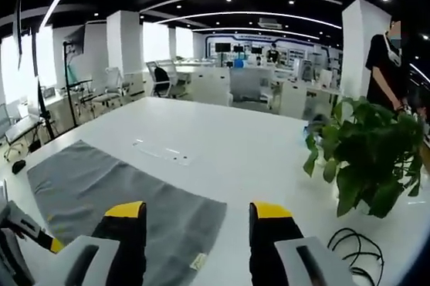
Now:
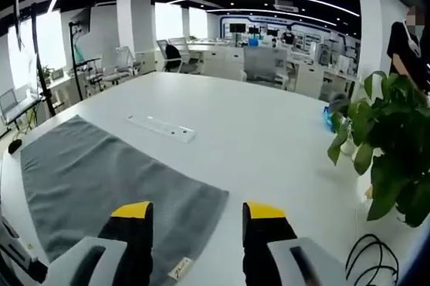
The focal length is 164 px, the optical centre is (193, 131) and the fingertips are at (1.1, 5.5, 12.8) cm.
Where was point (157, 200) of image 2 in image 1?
[172, 214]
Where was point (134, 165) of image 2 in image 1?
[148, 187]
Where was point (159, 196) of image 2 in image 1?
[173, 211]
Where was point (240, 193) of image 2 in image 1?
[235, 204]
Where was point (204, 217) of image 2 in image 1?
[209, 225]
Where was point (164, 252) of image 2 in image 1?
[183, 251]
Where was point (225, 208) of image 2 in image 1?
[225, 216]
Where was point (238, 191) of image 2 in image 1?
[233, 202]
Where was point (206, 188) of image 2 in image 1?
[209, 202]
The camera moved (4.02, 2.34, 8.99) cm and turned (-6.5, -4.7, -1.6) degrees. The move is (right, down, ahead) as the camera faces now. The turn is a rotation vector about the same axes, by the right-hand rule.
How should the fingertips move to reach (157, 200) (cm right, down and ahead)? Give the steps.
Same point in image 1: (172, 214)
Lens distortion: noticeable, but triangulation still works here
Corrected for the turn = (172, 214) rotated by (6.5, 4.7, 1.6) degrees = (184, 191)
Disparity in x = 184 − 157 = 27 px
Pixels from centre = 184 − 193 = -9 px
Depth = (focal length × move right − pixels from centre × move ahead) / disparity = (164 × 4.02 − (-9) × 8.99) / 27 = (659.28 − (-80.91)) / 27 = 740.19 / 27 = 27.4 cm
Right of the camera ≈ -6.5 cm
Down from the camera ≈ 12.5 cm
Offset = (right, down, depth) − fingertips = (-6.5, 12.5, 27.4) − (1.1, 5.5, 12.8) = (-7.6, 7.0, 14.6) cm
Would the fingertips close on that exact spot? no
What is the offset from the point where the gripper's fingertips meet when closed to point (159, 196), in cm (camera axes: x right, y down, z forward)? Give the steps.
Same point in image 1: (173, 211)
Lens distortion: small
Corrected for the turn = (173, 211) rotated by (6.5, 4.7, 1.6) degrees = (185, 188)
Disparity in x = 185 − 159 = 26 px
Pixels from centre = 185 − 193 = -8 px
Depth = (focal length × move right − pixels from centre × move ahead) / disparity = (164 × 4.02 − (-8) × 8.99) / 26 = (659.28 − (-71.92)) / 26 = 731.2 / 26 = 28.1 cm
Right of the camera ≈ -6.3 cm
Down from the camera ≈ 12.0 cm
Offset = (right, down, depth) − fingertips = (-6.3, 12.0, 28.1) − (1.1, 5.5, 12.8) = (-7.4, 6.5, 15.3) cm
Would the fingertips close on that exact spot? no
